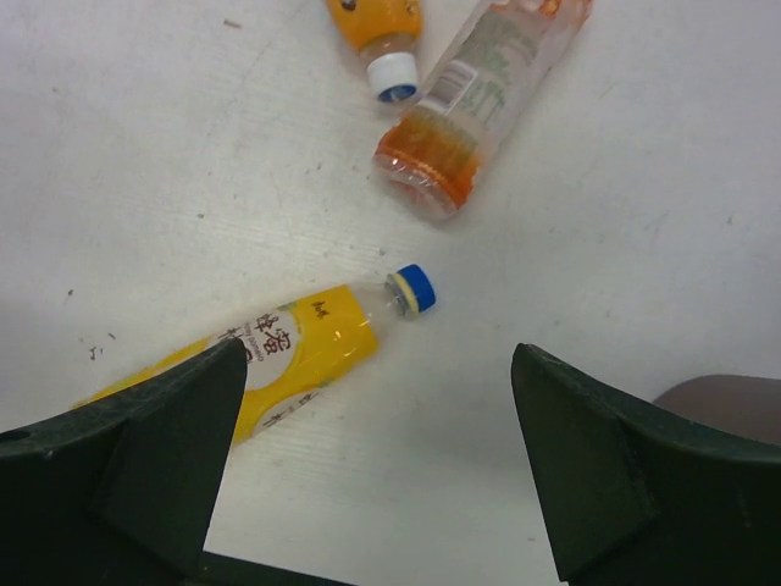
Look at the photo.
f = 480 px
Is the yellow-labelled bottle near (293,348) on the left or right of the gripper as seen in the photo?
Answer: left
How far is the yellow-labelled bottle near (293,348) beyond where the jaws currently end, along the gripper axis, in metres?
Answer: 0.065
